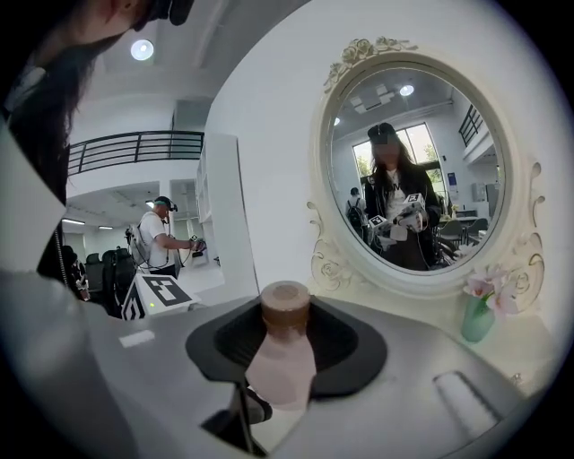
> The surface at [203, 181] to the surface at [383, 127], how far in m?
1.268 m
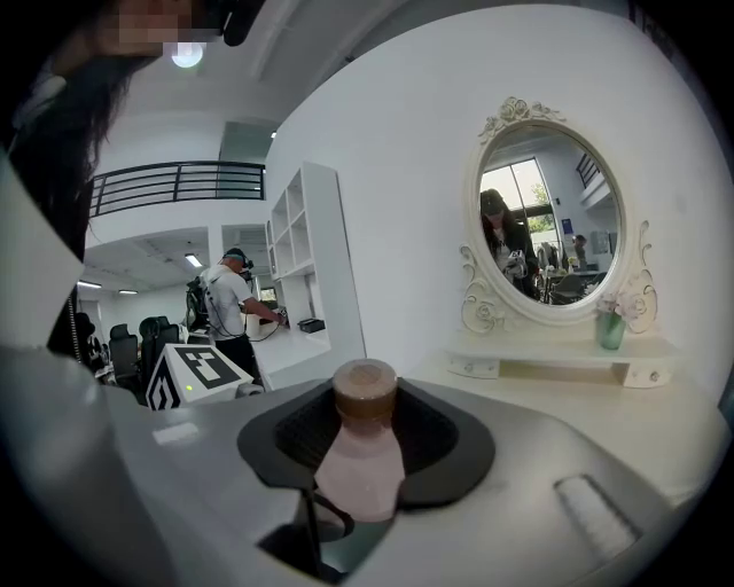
> The surface at [318, 231] to the surface at [282, 335], how far in m?
0.980 m
